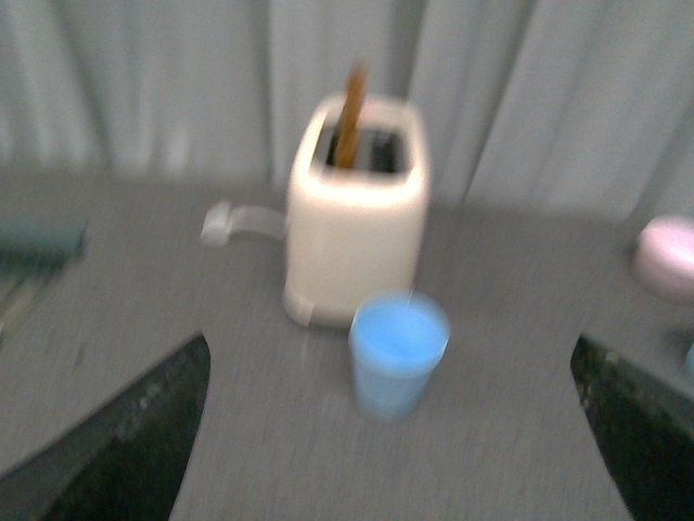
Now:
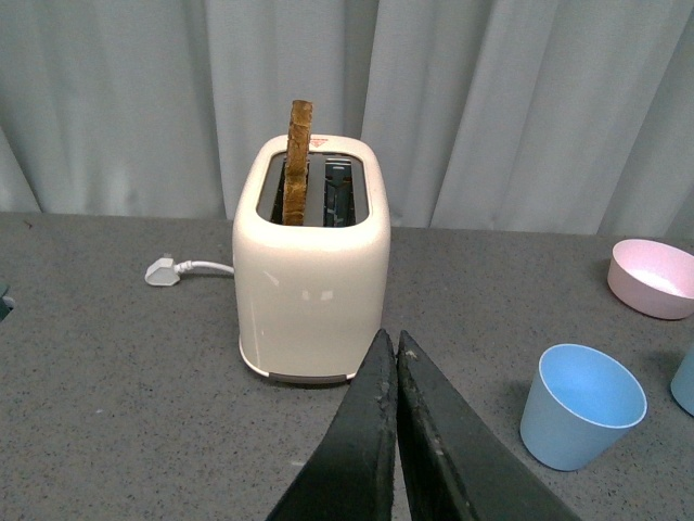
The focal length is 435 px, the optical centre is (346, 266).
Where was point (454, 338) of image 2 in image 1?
[480, 299]
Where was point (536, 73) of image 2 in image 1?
[581, 53]
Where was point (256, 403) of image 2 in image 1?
[298, 337]
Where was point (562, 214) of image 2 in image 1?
[596, 195]
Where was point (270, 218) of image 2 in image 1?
[324, 171]
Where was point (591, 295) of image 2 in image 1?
[616, 273]
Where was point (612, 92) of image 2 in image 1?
[656, 75]
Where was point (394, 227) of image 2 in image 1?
[430, 198]
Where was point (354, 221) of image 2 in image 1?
[397, 179]
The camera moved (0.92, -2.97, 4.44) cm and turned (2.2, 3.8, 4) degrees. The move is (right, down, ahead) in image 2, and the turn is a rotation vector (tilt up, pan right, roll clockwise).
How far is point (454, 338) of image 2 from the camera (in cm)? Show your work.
Match in image 1: (480, 299)
Lens distortion: small
With the camera's turn undone = (480, 299) rotated by (-2.2, -3.8, -4) degrees = (452, 307)
Shift in y = 307 - 338 = -31 px
Pixels from centre = 307 - 266 = 41 px
Depth = (focal length × move down - pixels from centre × move ahead) / shift = (435 × (-2.97) - 41 × 4.44) / (-31) = (-1291.95 - 182.04) / (-31) = -1473.99 / (-31) = 47.5 cm
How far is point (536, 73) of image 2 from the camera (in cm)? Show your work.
Match in image 1: (581, 53)
Lens distortion: small
With the camera's turn undone = (581, 53) rotated by (-2.2, -3.8, -4) degrees = (527, 66)
Shift in x = 527 - 536 = -9 px, too small to triangulate
Depth ≈ 51.2 cm
